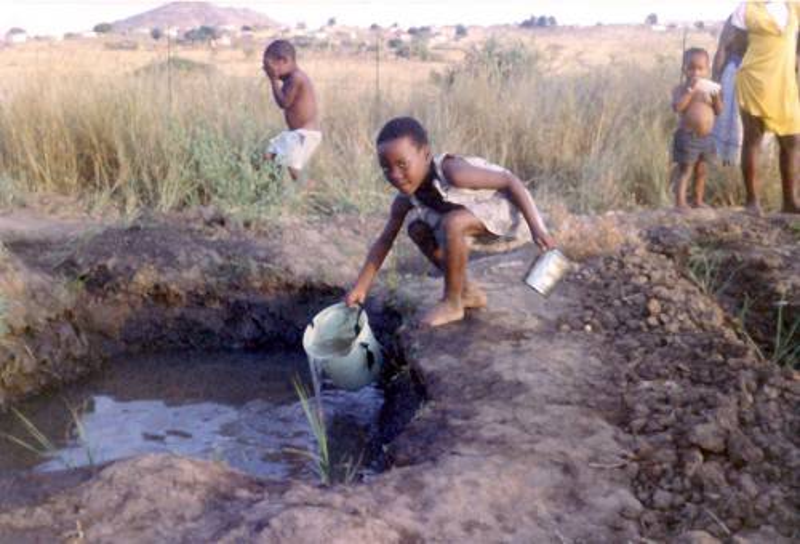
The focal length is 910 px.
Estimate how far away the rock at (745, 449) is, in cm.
265.8
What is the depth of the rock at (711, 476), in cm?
258.4
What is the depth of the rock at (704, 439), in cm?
271.3
